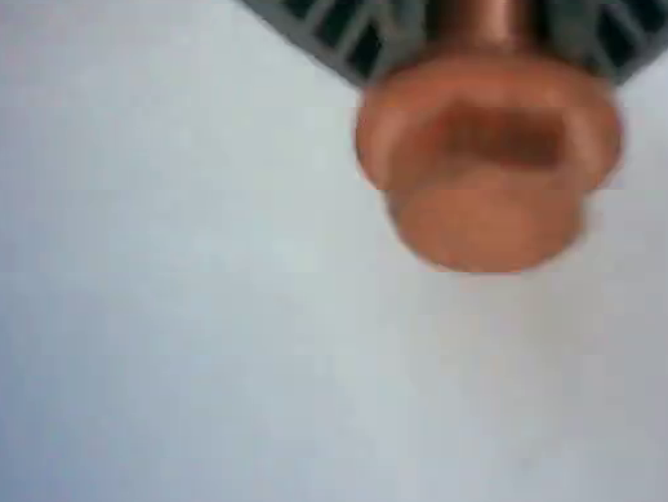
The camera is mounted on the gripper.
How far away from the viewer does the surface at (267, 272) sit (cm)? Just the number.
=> 14.0
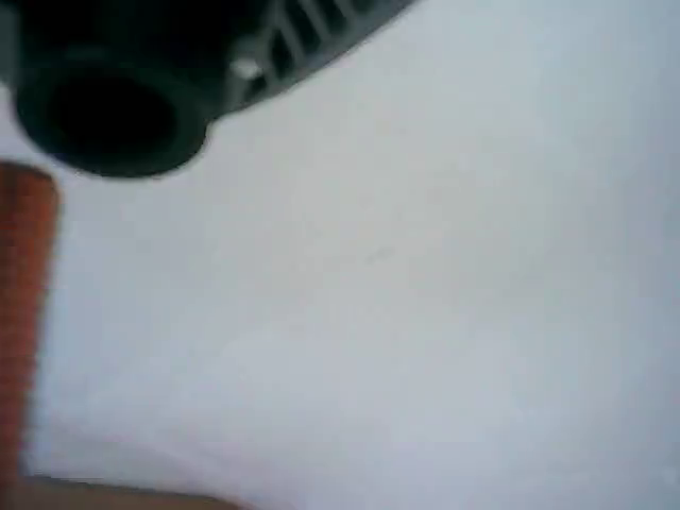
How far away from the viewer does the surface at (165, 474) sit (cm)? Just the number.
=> 20.8
